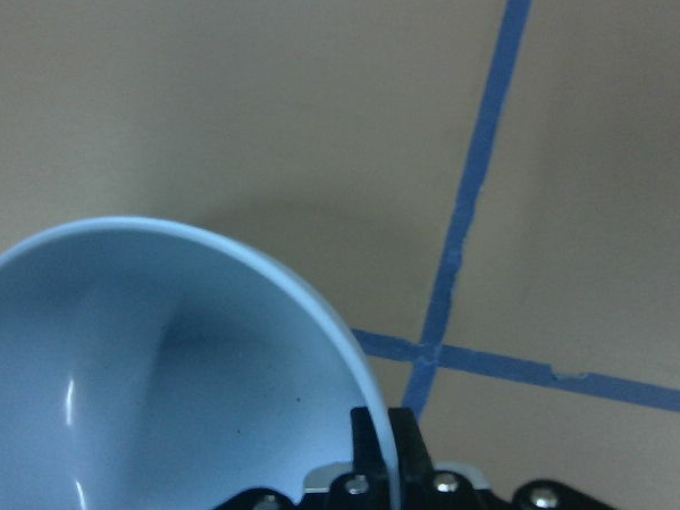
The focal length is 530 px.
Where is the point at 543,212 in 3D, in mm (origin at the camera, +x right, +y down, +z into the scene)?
(82, -17, 211)

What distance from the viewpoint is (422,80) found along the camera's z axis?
203mm

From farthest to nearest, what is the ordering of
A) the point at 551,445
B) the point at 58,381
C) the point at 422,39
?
1. the point at 551,445
2. the point at 422,39
3. the point at 58,381

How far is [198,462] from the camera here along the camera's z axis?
0.19m

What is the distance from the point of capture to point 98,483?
0.18m

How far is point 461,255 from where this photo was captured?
21.1cm

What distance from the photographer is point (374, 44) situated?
0.658 ft

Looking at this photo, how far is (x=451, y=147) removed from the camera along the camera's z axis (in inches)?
8.12

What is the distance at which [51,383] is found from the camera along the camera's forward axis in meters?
0.18

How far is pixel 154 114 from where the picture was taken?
0.20m

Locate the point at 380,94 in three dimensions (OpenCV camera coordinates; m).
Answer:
(0.016, -0.062, 0.203)

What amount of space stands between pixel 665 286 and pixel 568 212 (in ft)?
0.17

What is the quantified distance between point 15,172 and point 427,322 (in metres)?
0.17

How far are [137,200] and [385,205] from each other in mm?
96

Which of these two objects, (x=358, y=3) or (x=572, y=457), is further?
(x=572, y=457)

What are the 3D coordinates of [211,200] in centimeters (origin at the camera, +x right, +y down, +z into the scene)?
(-5.0, -2.1, 20.5)

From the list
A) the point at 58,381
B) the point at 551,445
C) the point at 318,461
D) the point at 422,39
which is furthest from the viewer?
the point at 551,445

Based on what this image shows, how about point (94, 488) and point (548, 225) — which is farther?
point (548, 225)

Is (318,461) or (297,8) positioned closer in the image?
(318,461)

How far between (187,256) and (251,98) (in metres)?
0.07

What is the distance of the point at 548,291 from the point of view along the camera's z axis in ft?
0.70

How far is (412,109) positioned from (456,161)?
2.7 centimetres

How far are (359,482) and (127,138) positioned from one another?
0.15 metres
